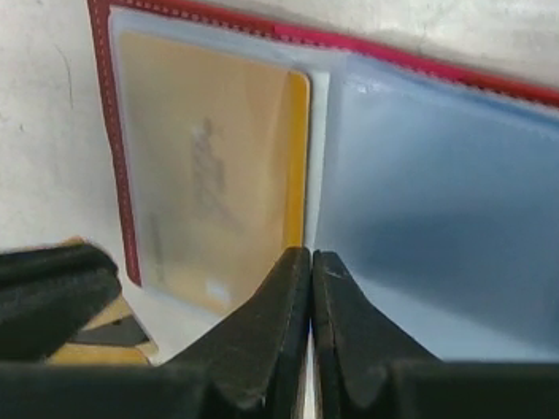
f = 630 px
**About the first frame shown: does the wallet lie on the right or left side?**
right

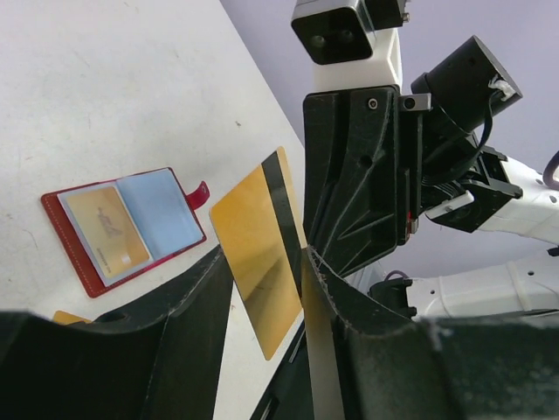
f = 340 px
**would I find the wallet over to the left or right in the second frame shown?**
left

